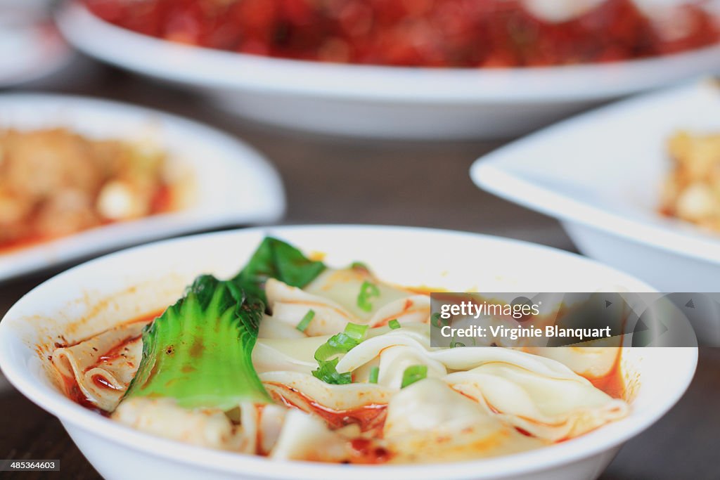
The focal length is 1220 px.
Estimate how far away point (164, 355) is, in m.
0.311
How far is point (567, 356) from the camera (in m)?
0.338
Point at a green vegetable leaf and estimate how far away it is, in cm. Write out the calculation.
Position in the image: (202, 350)
Edges: (165, 396), (245, 296)
Apparent size = sqrt((245 - 165)^2 + (396 - 296)^2) = 128 px
Physical size: about 3.3 cm
Depth = focal length * physical size / apparent size = 1220 * 3.3 / 128 = 31.5 cm
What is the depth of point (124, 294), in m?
0.362
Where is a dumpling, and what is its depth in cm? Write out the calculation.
Position in the image: (538, 399)
Edges: (444, 379), (624, 415)
Apparent size = sqrt((624 - 444)^2 + (415 - 379)^2) = 184 px
Physical size: about 4.6 cm
Depth = focal length * physical size / apparent size = 1220 * 4.6 / 184 = 30.5 cm
